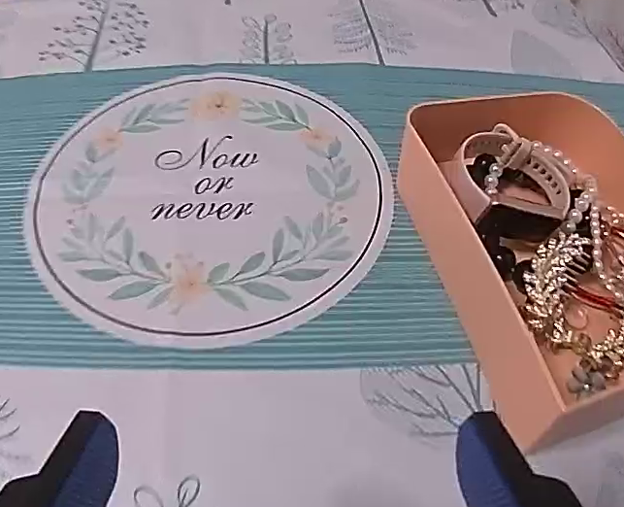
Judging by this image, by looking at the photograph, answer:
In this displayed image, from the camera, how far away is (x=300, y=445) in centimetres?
23.5

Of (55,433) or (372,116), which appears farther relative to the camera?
(372,116)

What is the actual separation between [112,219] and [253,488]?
161 mm

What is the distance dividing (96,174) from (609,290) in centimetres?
28.4

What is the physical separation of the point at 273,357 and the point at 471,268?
96 mm

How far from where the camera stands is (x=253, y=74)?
39.1cm

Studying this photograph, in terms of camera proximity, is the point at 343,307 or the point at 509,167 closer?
the point at 343,307

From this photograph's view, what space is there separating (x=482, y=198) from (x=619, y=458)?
0.452ft

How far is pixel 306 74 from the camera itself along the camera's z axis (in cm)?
39.3

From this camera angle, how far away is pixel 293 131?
35.5 centimetres

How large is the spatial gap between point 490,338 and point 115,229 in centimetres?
19.3

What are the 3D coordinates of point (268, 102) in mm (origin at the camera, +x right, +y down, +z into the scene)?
(-28, -96, 372)

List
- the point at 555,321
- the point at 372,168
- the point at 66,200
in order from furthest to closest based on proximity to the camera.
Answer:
the point at 372,168 > the point at 66,200 > the point at 555,321

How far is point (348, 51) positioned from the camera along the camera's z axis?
0.413 metres

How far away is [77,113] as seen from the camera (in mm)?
359

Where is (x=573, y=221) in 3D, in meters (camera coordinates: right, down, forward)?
(0.136, -0.017, 0.291)

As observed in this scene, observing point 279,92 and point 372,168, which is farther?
point 279,92

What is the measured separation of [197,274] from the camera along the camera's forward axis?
286mm

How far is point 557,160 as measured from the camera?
33.2 cm

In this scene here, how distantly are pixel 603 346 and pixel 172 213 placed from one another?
227 millimetres

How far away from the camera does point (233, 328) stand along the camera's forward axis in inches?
10.54

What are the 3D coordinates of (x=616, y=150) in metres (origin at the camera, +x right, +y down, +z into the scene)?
(0.177, -0.060, 0.311)

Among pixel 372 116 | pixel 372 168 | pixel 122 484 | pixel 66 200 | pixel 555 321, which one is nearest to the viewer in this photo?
pixel 122 484
